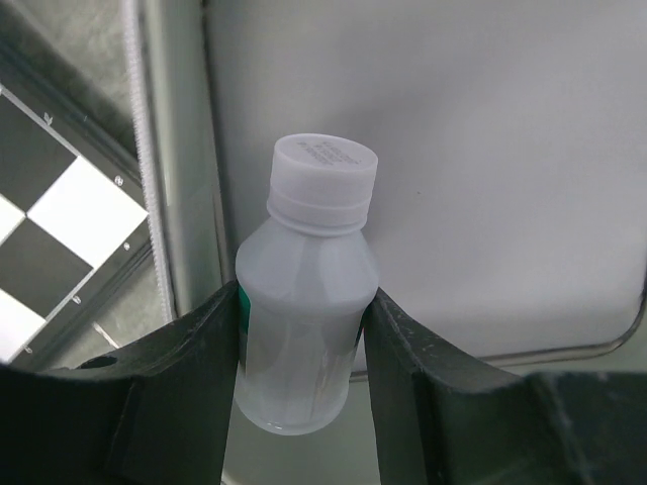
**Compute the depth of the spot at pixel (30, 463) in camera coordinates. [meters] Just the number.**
0.043

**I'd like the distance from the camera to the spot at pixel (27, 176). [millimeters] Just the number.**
163

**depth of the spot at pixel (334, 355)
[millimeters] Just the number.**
121

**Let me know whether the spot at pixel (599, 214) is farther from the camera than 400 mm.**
no

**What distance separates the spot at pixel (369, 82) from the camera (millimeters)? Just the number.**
186

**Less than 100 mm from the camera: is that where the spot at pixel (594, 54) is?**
no

